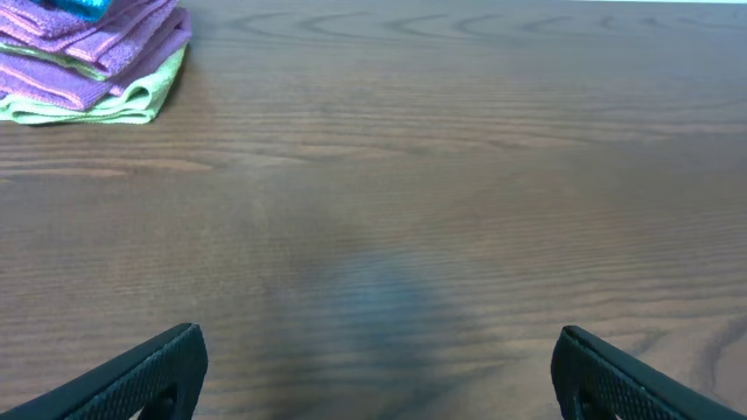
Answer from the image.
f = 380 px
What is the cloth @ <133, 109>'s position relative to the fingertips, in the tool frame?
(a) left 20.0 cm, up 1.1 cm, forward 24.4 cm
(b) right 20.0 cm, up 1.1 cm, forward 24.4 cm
(a)

